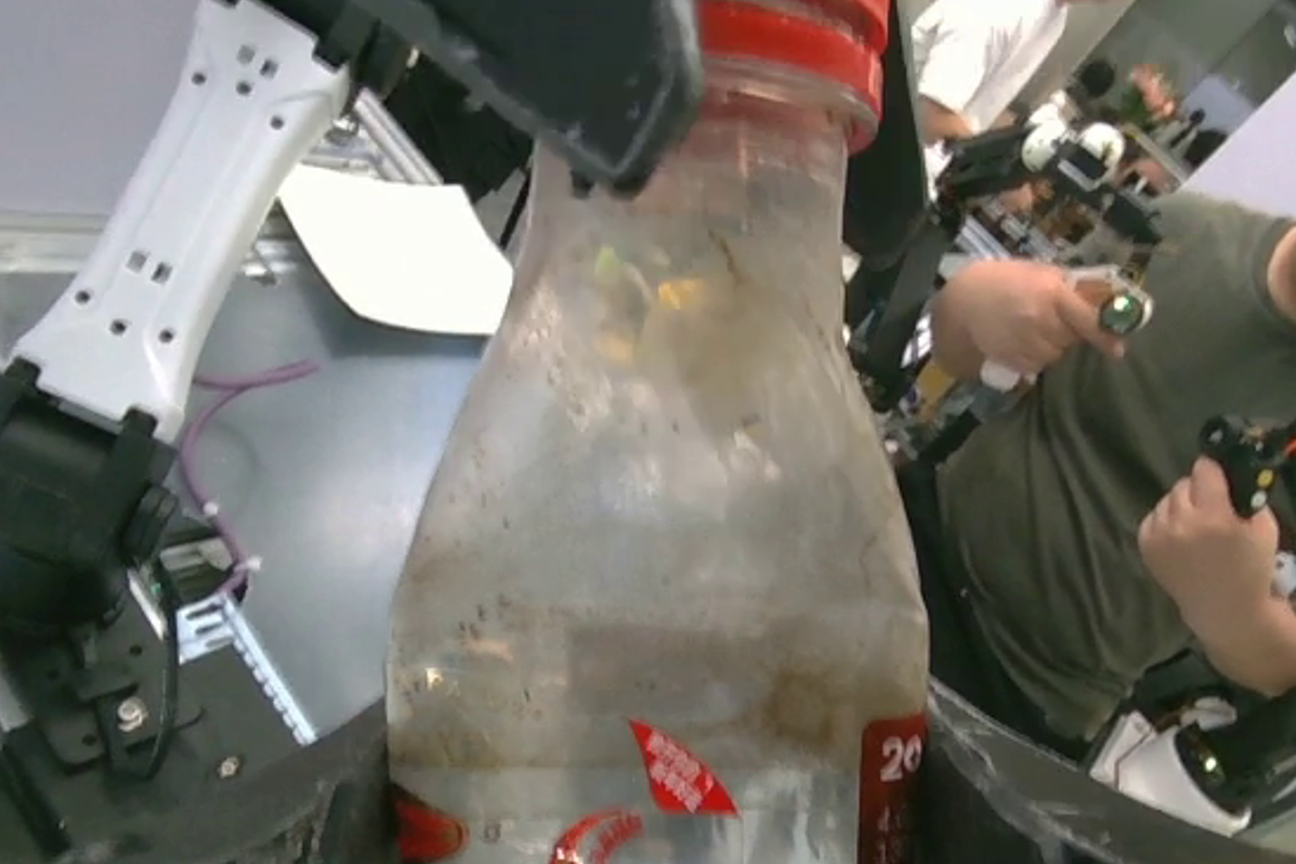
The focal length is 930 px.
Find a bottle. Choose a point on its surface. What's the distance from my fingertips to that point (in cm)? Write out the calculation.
Where the fingertips would meet: pixel (667, 671), depth ≈ 14.9 cm
Bottle: pixel (657, 666), depth ≈ 10.1 cm
Ahead = object depth − fingertip depth = 10.1 − 14.9 = -4.8 cm
Right of the fingertips ≈ 0.0 cm
Down from the fingertips ≈ -0.6 cm
Distance = √(ahead² + right² + down²) = √((-4.8)² + 0.0² + (-0.6)²) = 4.8 cm
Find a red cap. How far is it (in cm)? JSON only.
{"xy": [829, 36], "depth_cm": 10.2}
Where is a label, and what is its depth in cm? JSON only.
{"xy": [893, 744], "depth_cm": 11.1}
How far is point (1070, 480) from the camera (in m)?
0.893
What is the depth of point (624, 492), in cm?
10.2
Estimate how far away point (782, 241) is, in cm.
10.6
